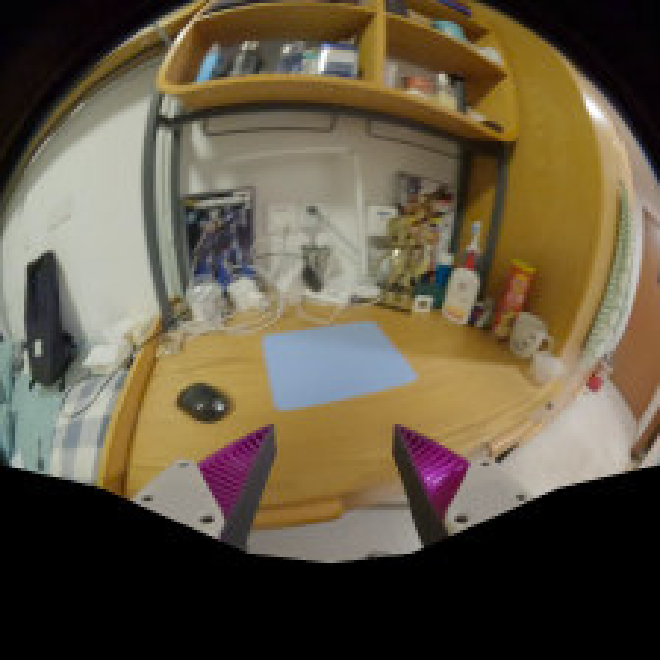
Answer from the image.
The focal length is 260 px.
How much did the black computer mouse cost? The photo can't show what the mouse cost, so I can't tell.
What depth would a depth sensor at the camera report for the light blue rectangular mat @ (334, 360)? Roughly is fine. The z-distance from the camera to the light blue rectangular mat @ (334, 360) is 501 mm.
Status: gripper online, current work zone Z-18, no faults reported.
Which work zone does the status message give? The status message gives the work zone as Z-18.
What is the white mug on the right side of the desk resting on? The white mug is resting on the wooden desk.
Which is the closer of the two, the wooden table @ (443, 369) or point (490, 275)? In the comparison between the wooden table @ (443, 369) and point (490, 275), the closer to the camera is the wooden table @ (443, 369).
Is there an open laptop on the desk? No, there is no open laptop on the desk.
